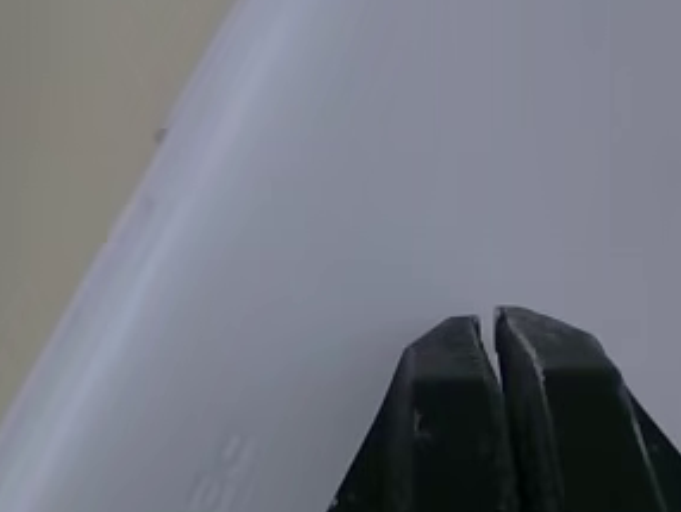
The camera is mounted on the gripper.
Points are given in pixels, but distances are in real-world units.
The direct distance between the spot at pixel (475, 448) and the spot at pixel (379, 177) works out to 4 cm.
In the depth comparison of the spot at pixel (379, 177) and the spot at pixel (475, 448), the closer one is the spot at pixel (475, 448).
From the viewpoint of this photo, the spot at pixel (75, 482) is 9 cm away.
From where the picture was taken, the spot at pixel (172, 348) is about 9 cm away.
The estimated distance from the spot at pixel (253, 470) to the spot at pixel (75, 482) is 2 cm.
Comparing the spot at pixel (567, 427) with the spot at pixel (355, 136), the object at greater depth is the spot at pixel (355, 136).
